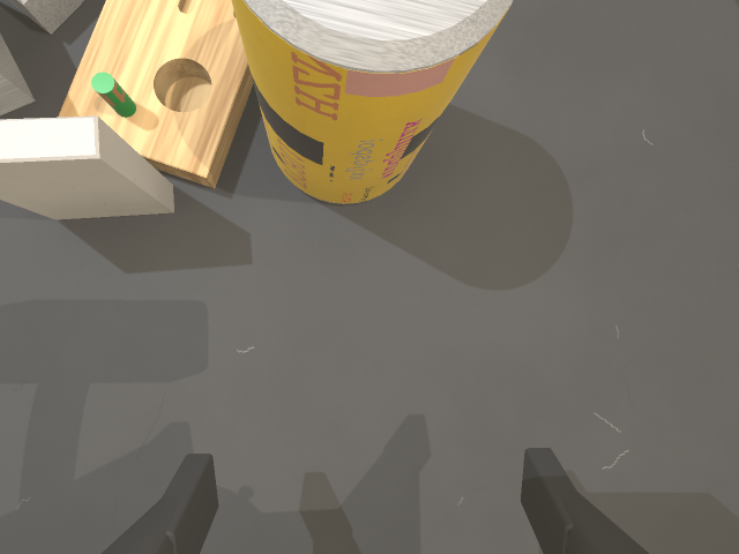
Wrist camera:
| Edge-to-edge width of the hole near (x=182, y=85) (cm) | 2.3 |
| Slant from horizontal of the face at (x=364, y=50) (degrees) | 45 |
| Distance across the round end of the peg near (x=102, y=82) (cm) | 0.8 |
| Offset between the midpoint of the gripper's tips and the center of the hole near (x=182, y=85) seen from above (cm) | 15.6 |
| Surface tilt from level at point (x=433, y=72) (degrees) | 89 |
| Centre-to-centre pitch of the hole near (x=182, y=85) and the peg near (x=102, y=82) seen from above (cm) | 2.4 |
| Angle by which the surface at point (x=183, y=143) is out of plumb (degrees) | 90 |
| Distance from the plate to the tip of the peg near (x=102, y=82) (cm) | 2.1 |
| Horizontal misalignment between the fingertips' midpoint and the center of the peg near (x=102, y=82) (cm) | 15.8 |
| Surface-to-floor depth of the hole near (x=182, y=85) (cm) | 1.5 |
